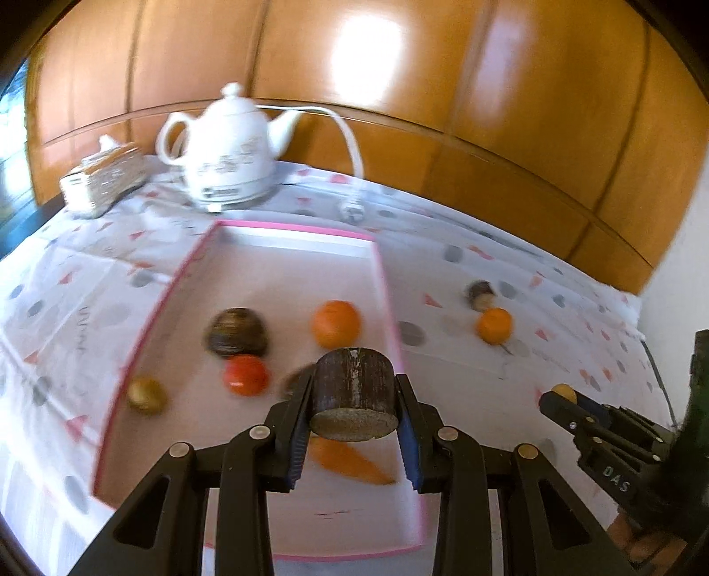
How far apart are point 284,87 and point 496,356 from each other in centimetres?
54.1

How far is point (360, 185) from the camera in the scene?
0.443 metres

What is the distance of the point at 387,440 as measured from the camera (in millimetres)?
168

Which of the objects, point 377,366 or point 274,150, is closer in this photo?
point 377,366

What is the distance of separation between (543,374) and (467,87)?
1.513 feet

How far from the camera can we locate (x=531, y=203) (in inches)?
17.12

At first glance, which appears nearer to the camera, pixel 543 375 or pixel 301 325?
pixel 301 325

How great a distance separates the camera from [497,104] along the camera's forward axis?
325mm

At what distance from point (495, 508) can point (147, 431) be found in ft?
0.820

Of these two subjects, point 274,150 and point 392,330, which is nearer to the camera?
point 392,330

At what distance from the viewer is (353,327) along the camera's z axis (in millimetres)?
201

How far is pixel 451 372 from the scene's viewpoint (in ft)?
0.745

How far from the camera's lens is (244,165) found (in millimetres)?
321

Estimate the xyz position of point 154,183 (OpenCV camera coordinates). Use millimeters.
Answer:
(-398, -252, 398)

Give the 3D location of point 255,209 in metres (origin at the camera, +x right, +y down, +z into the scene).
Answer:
(-0.147, -0.150, 0.374)

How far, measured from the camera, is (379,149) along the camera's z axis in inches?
16.95

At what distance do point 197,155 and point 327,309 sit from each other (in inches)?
12.15

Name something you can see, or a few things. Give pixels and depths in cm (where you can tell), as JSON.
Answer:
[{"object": "white electric kettle", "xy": [228, 150], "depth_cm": 29.6}, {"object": "small tan fruit", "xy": [148, 394], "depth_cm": 12.9}, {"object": "pink-rimmed tray", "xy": [380, 283], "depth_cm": 25.2}, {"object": "red fruit", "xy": [246, 375], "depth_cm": 15.9}, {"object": "patterned box", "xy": [103, 179]}, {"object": "wooden panel wall", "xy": [399, 79], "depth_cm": 33.6}]
